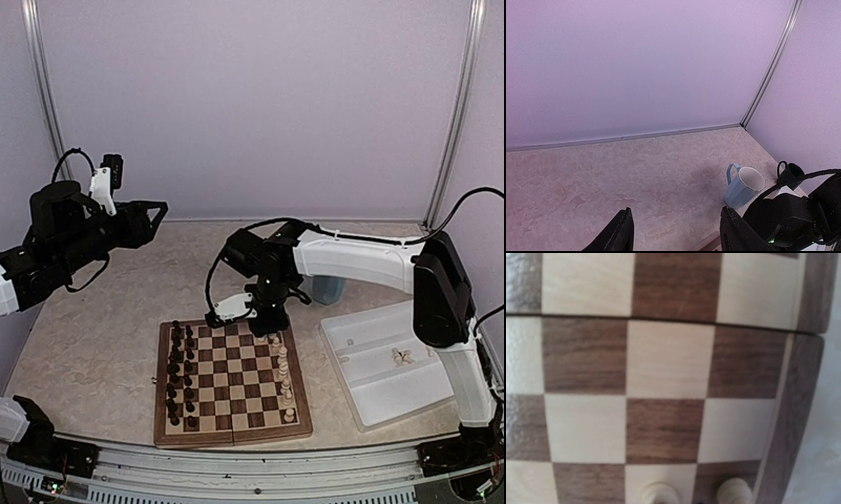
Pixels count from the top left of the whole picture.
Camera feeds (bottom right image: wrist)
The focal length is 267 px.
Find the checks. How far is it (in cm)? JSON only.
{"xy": [668, 357], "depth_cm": 9.6}
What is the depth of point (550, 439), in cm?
9.9
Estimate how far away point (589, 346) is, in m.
0.09
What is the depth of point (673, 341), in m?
0.09
